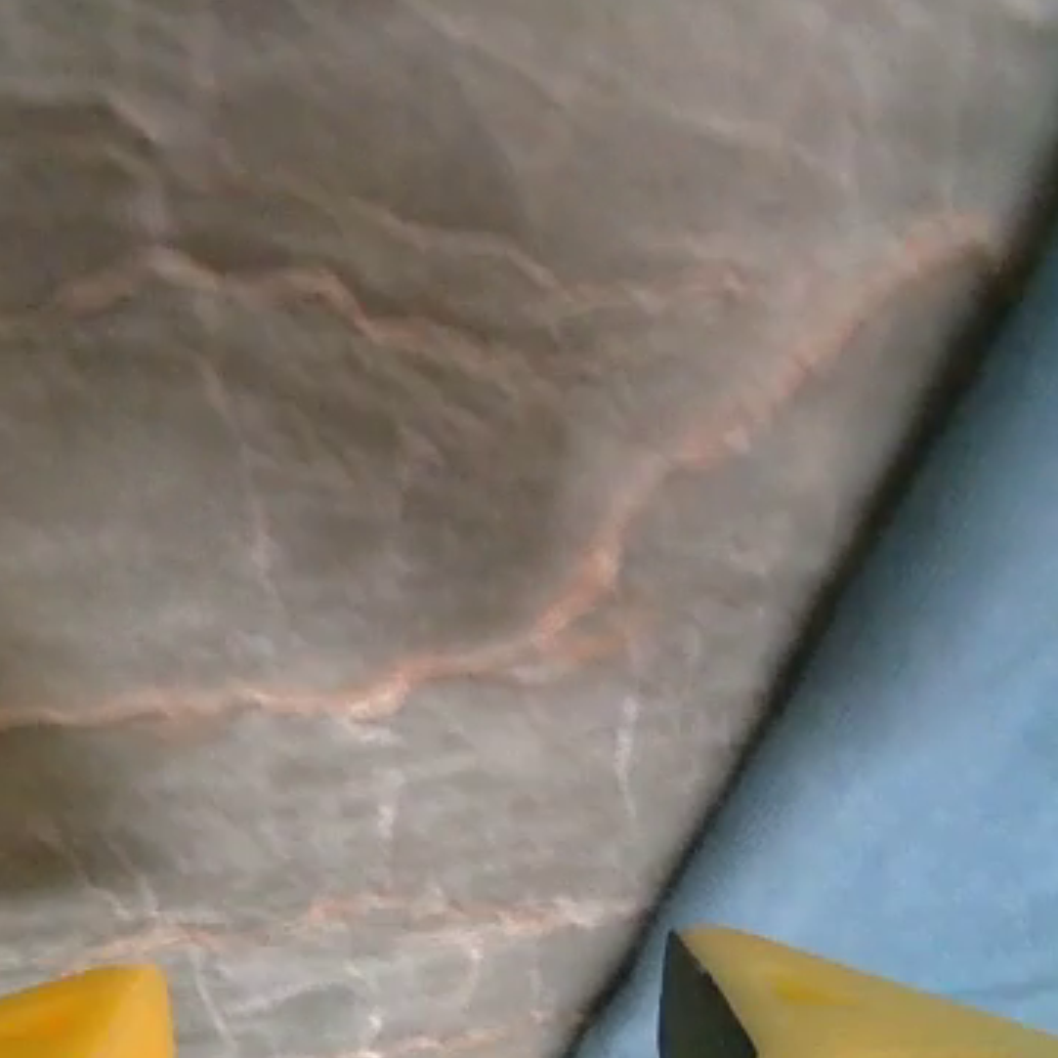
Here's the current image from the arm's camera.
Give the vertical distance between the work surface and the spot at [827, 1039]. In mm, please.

38

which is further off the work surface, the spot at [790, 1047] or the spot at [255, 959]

spot at [790, 1047]

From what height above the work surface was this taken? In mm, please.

64

